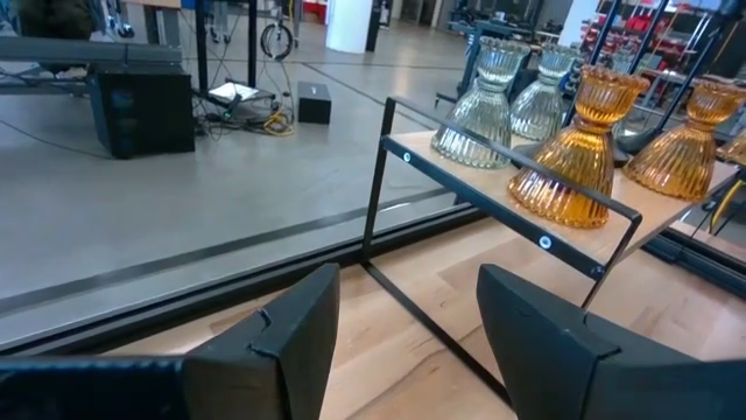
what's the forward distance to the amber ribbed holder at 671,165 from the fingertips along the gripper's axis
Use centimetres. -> 23.0 centimetres
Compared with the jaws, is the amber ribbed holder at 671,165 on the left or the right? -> Right
